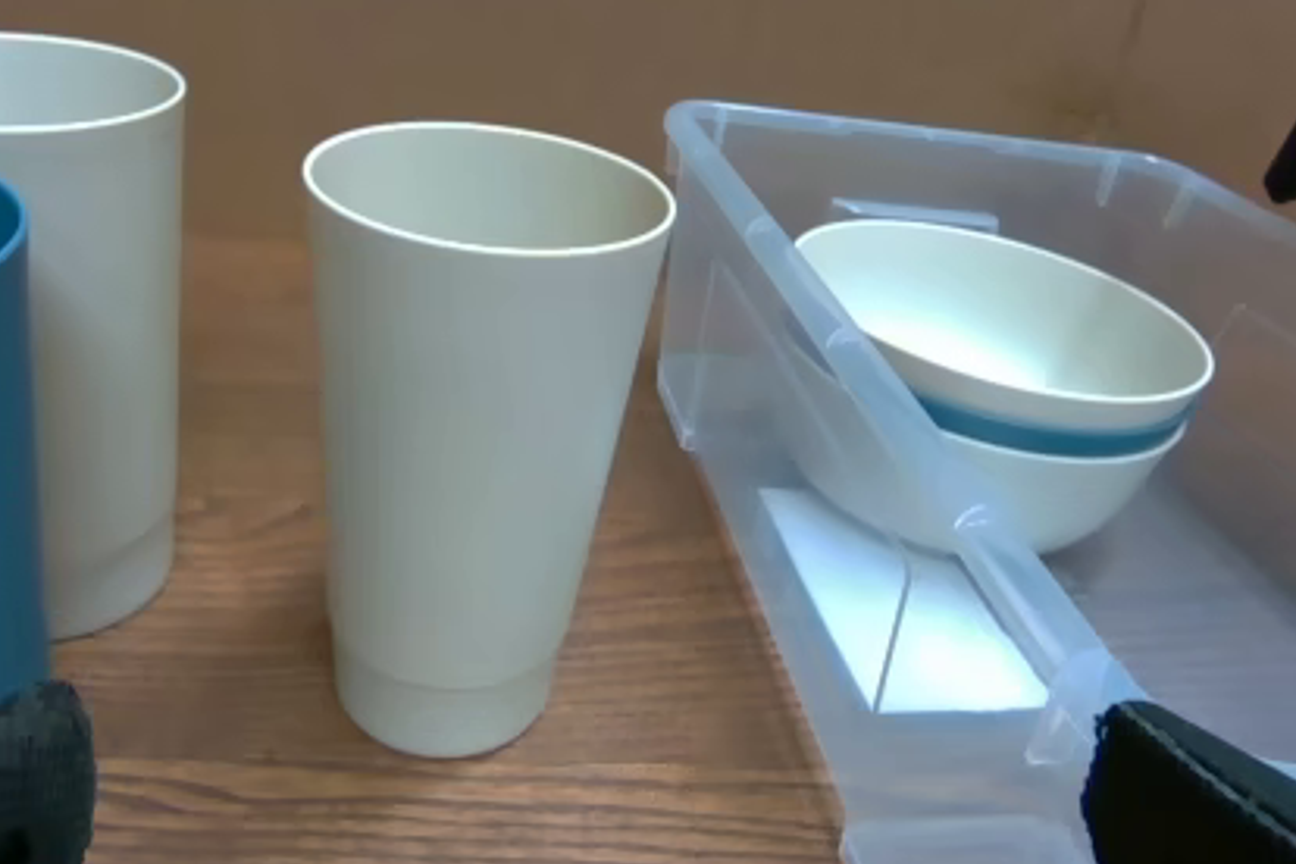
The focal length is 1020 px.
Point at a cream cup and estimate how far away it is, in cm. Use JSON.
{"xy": [480, 421], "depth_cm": 23.2}
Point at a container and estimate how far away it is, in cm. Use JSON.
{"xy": [1006, 577], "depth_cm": 19.8}
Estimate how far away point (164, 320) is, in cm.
29.5
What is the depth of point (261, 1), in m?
0.534
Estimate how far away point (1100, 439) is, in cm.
36.1
